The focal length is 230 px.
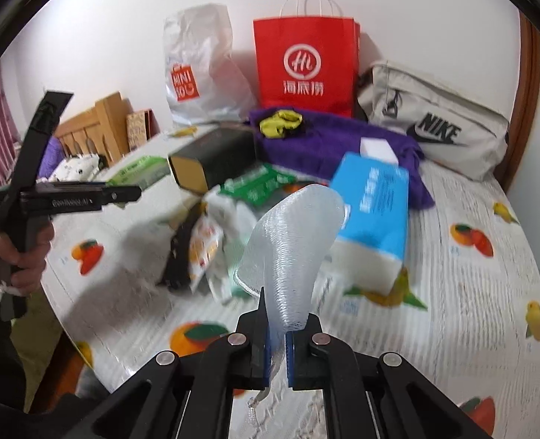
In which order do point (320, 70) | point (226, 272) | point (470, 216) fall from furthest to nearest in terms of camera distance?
1. point (320, 70)
2. point (470, 216)
3. point (226, 272)

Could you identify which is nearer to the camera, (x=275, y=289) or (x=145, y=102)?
(x=275, y=289)

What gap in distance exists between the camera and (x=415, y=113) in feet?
1.159

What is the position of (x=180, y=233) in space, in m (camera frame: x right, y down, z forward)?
(-0.105, 0.016, 0.256)

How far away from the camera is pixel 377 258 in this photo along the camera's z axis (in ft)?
0.548

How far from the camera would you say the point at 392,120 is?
1.293 ft

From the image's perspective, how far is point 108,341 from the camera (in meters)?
0.162

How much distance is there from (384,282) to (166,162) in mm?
266

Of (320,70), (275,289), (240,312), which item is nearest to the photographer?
(275,289)

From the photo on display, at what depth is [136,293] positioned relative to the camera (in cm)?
20.5

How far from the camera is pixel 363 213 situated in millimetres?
189

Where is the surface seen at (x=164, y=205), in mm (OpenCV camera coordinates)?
(-157, -22, 316)

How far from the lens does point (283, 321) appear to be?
3.45 inches

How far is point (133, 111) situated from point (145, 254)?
94.0 cm

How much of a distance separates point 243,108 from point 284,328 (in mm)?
560

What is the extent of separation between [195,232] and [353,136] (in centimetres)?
38.0

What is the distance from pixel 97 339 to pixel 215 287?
0.147 m

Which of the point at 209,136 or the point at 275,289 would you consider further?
the point at 209,136

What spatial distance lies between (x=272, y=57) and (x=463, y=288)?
566 millimetres

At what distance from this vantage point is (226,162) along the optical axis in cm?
31.6

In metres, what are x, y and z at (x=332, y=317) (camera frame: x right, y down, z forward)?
(0.054, 0.084, 0.179)

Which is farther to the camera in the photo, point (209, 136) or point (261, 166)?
point (261, 166)

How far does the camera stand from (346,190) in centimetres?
21.7
